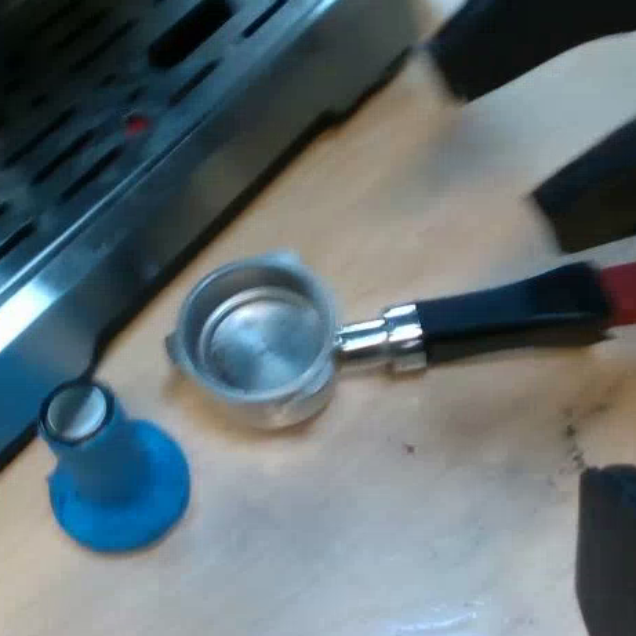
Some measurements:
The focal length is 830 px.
The answer for where the dark handle is vertically in the image relative to the blue tamper is up.
In the image, the metal holder at pixel (262, 337) is, relative to the blue tamper, on the right.
In the frame, the metal holder at pixel (262, 337) relative to the espresso machine at pixel (54, 180) is on the right.
